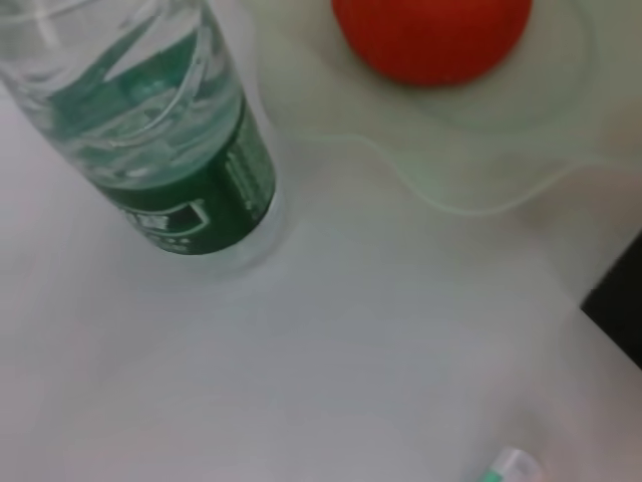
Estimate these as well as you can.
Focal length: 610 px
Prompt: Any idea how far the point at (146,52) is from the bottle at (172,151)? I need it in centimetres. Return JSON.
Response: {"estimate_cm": 3.1}

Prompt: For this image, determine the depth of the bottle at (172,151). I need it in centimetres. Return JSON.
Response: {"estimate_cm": 17.0}

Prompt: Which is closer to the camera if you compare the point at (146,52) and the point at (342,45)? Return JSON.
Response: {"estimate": "point at (146,52)"}

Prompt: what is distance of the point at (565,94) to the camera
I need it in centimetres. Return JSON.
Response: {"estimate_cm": 26.7}

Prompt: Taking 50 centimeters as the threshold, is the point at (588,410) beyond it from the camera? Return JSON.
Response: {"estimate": false}

